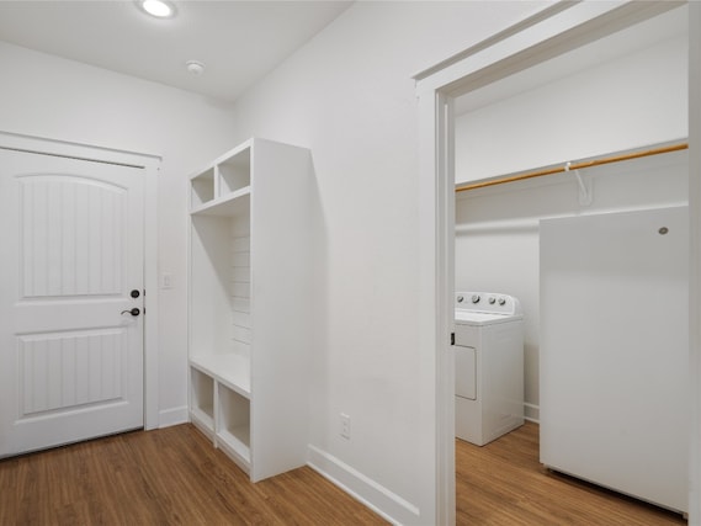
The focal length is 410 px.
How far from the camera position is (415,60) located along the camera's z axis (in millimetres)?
1843

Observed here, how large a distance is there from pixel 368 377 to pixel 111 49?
261 centimetres

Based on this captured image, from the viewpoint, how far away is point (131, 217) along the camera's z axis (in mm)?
2947

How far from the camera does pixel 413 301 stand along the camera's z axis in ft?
6.10

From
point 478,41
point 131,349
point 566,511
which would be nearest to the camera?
point 478,41

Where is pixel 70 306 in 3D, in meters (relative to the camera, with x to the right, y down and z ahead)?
(-1.90, 0.29, 2.71)

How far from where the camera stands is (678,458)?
78.4 inches

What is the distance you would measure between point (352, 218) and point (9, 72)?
2.39m

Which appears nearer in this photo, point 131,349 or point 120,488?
point 120,488

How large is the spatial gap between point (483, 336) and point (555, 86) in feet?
6.22

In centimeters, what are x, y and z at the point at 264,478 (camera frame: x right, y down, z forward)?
(-48, 121, 228)

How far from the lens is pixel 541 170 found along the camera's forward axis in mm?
3057

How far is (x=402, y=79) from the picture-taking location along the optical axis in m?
1.91

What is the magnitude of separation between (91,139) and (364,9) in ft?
6.69

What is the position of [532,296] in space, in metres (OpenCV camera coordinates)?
(1.43, 0.26, 3.28)

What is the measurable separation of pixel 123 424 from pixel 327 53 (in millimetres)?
2869

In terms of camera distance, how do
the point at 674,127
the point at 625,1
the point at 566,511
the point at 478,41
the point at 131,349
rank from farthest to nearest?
the point at 131,349, the point at 674,127, the point at 566,511, the point at 478,41, the point at 625,1

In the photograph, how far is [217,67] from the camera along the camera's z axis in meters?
2.86

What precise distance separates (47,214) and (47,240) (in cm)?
17

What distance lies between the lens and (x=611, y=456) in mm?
2181

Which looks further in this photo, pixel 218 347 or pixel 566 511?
pixel 218 347

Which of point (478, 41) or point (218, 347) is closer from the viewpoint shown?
point (478, 41)

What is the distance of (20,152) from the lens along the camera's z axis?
255cm
